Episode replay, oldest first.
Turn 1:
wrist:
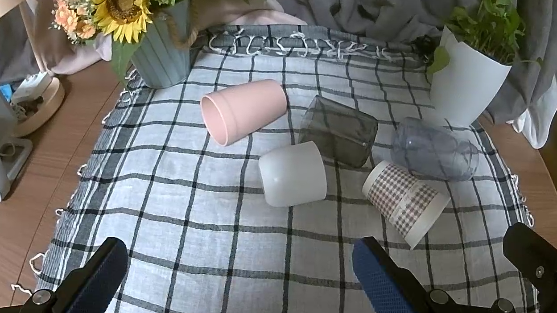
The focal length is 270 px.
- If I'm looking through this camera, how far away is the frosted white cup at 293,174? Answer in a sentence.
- Along the camera's viewing axis, the frosted white cup at 293,174 is 10.9 in out.
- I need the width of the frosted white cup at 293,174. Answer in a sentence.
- The frosted white cup at 293,174 is approximately 2.6 in in width.
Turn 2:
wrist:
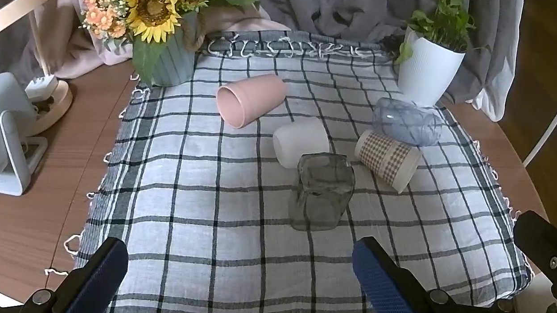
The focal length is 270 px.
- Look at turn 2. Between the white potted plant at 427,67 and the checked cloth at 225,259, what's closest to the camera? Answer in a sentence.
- In the depth comparison of the white potted plant at 427,67 and the checked cloth at 225,259, the closer one is the checked cloth.
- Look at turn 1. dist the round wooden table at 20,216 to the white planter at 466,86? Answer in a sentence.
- A straight line from the round wooden table at 20,216 to the white planter at 466,86 would be 29.6 in long.
